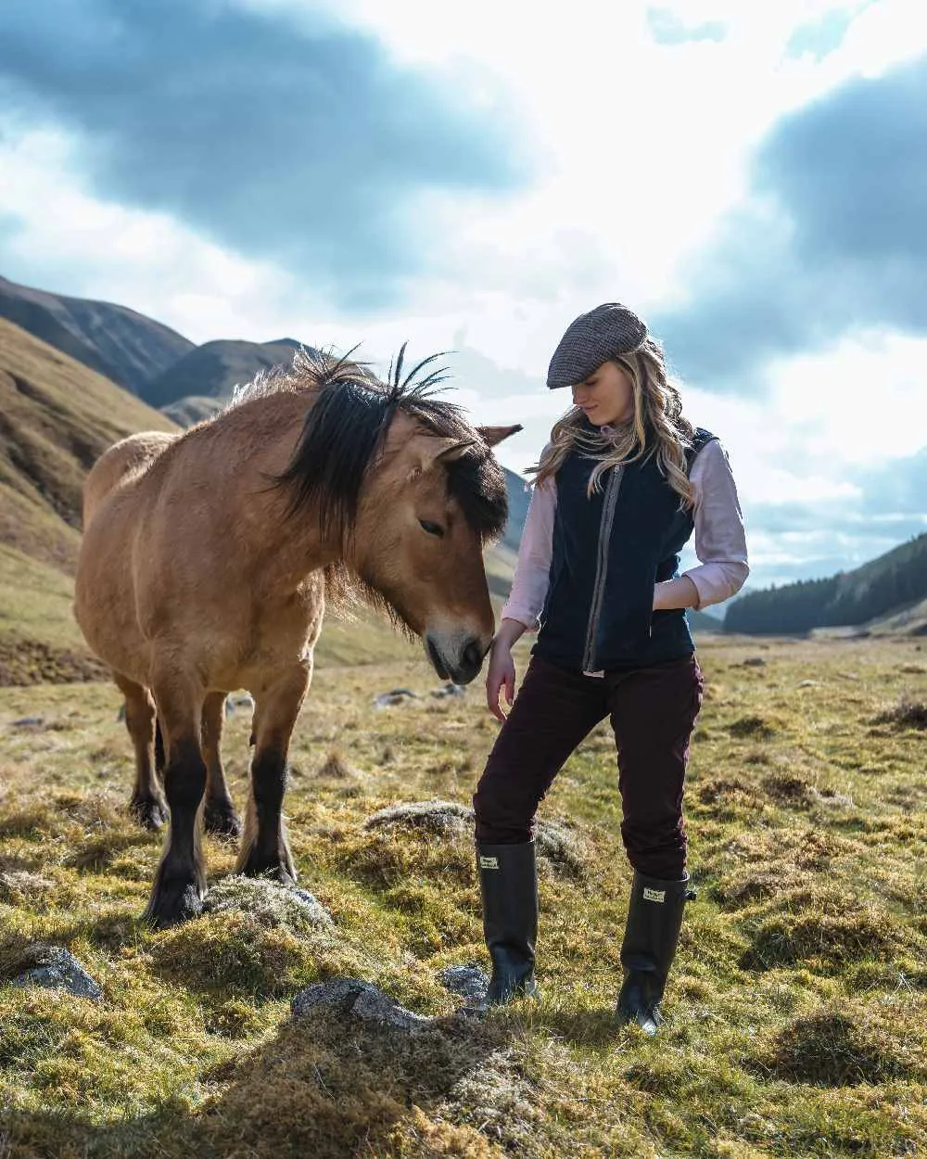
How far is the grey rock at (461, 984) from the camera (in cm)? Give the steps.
Edges: (439, 980), (489, 980)
Actual size ≈ 27.3 cm
Size in the image = 489 - 439 = 50 px
Focal length ≈ 900 px
Depth = focal length * actual size / size in the image = 900 * 27.3 / 50 = 491.4 cm
